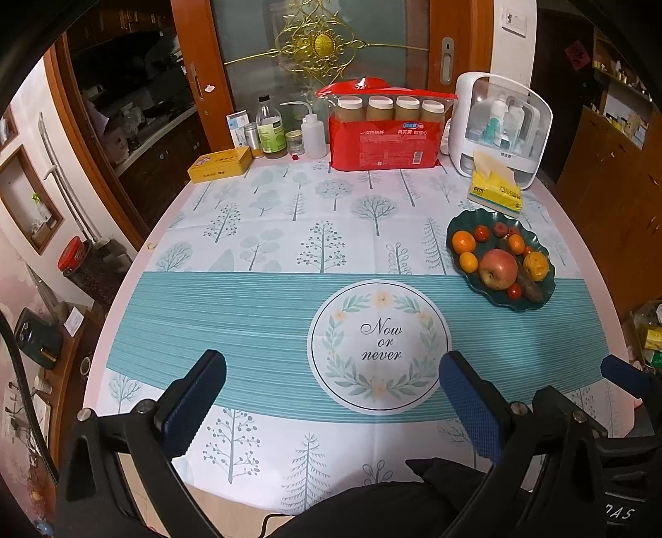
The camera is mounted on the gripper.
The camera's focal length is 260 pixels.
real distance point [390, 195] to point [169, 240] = 520 mm
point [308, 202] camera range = 532 mm
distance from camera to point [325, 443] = 263 mm
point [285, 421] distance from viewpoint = 282 mm
